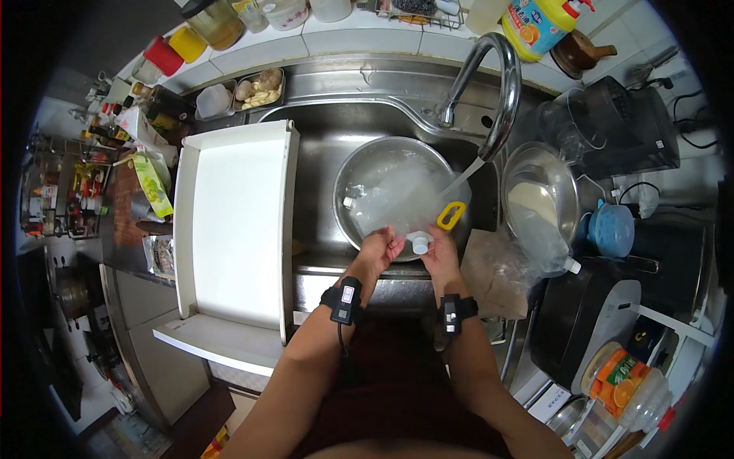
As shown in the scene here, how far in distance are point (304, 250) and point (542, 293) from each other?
682 mm

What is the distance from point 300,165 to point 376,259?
433mm

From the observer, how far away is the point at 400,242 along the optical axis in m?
0.488

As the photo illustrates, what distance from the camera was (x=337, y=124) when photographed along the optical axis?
623 mm

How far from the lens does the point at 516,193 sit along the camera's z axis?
1.529 ft

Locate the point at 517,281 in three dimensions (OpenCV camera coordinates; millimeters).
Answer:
(328, 107, 468)

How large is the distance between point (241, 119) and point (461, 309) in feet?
2.115

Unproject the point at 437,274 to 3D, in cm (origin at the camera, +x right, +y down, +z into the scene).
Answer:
(11.7, 7.3, 43.0)

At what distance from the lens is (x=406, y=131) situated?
0.589 m

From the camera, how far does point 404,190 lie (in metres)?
0.585

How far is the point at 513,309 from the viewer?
476mm

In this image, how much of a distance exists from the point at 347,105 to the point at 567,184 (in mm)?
572

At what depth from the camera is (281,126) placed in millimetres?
396

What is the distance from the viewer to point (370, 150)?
0.577 meters

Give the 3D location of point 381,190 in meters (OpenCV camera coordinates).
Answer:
(0.014, -0.112, 0.581)

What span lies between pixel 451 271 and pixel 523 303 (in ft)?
0.807

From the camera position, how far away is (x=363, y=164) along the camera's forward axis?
60.4 cm
